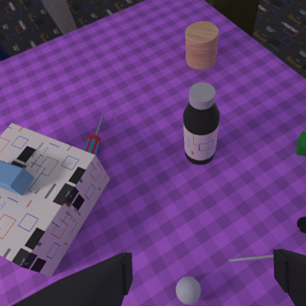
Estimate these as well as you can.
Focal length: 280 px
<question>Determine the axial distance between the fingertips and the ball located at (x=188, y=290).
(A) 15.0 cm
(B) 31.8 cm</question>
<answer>(A) 15.0 cm</answer>
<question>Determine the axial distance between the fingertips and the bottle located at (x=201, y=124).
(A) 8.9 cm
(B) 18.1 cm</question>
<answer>(B) 18.1 cm</answer>
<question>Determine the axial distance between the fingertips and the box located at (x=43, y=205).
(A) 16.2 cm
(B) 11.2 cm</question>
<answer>(A) 16.2 cm</answer>
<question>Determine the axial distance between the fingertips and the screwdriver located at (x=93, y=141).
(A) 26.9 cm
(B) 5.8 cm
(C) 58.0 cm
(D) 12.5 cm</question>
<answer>(A) 26.9 cm</answer>
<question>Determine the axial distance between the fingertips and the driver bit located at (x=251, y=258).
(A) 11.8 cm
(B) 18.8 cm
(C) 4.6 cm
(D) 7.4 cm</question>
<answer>(B) 18.8 cm</answer>
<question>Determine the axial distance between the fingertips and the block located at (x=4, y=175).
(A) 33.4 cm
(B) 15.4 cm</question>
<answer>(B) 15.4 cm</answer>
